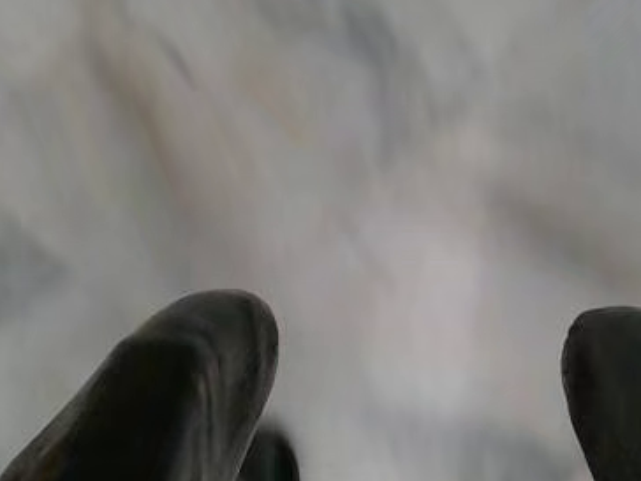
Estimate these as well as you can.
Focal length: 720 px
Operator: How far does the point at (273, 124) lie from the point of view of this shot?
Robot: 625mm
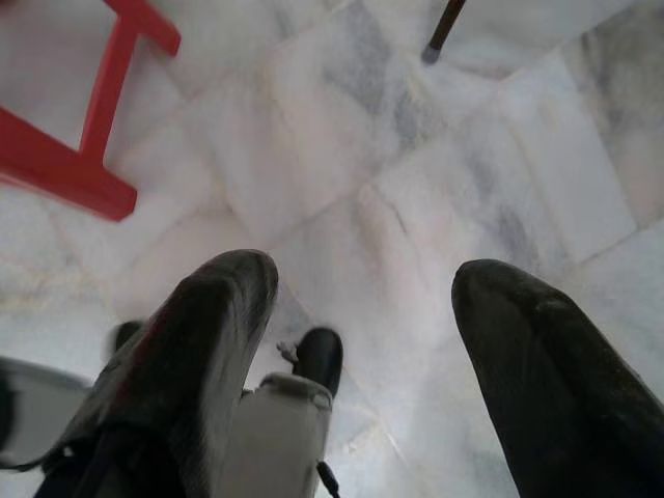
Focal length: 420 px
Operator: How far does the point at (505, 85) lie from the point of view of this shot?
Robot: 660mm
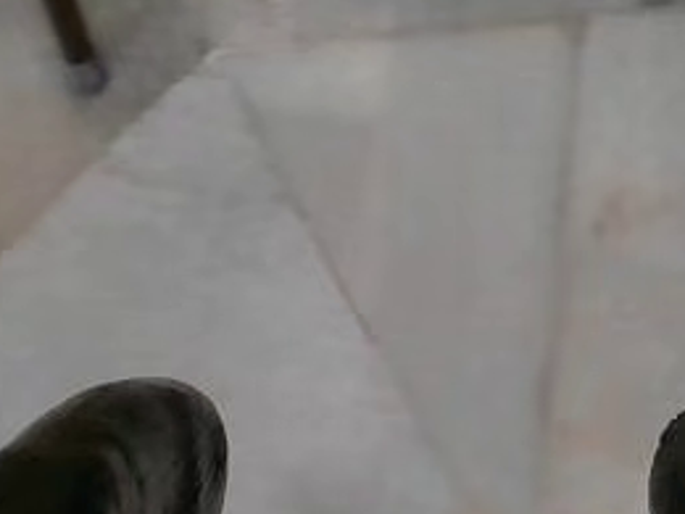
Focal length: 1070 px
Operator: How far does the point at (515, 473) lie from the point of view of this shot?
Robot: 646mm
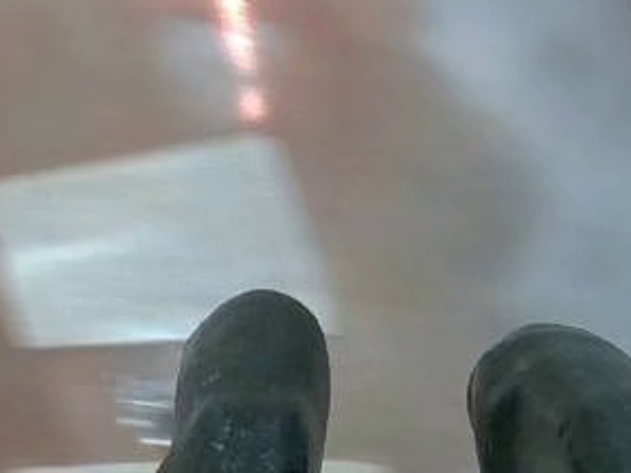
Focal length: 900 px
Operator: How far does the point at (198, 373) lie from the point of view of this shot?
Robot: 87mm
